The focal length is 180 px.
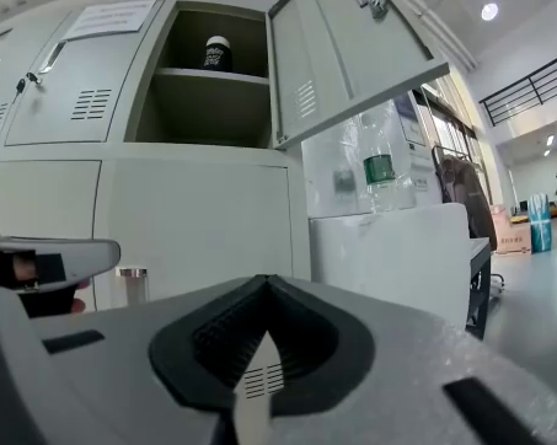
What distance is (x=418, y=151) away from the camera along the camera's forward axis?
1.170 meters

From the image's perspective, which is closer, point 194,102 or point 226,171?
point 226,171

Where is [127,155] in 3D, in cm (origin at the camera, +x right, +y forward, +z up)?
(-21.9, 20.7, 8.8)

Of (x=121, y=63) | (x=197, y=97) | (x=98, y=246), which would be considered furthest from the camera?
(x=197, y=97)

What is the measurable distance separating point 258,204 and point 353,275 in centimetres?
17.8

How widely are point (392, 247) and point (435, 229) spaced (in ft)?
0.556

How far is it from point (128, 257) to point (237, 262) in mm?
145

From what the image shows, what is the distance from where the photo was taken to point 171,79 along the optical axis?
28.5 cm

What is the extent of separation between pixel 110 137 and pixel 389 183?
0.511 m

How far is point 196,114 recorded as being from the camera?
0.438m

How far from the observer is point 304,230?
0.971 ft

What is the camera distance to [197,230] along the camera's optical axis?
236 millimetres

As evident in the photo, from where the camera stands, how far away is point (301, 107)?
0.252 m

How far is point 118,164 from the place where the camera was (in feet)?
0.627

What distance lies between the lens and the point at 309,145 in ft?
1.455

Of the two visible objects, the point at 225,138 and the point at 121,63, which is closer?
the point at 121,63

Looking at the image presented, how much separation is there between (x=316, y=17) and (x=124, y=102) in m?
0.362

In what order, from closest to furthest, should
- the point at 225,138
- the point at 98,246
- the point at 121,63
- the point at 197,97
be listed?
1. the point at 98,246
2. the point at 121,63
3. the point at 197,97
4. the point at 225,138

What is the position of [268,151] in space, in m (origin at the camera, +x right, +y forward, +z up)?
(-0.015, 0.282, 0.113)

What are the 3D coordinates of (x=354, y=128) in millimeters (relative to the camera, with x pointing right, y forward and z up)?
(207, 432, 241)

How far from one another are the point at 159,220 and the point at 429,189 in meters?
1.648

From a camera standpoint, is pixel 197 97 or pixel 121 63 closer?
pixel 121 63

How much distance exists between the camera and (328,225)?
311 mm
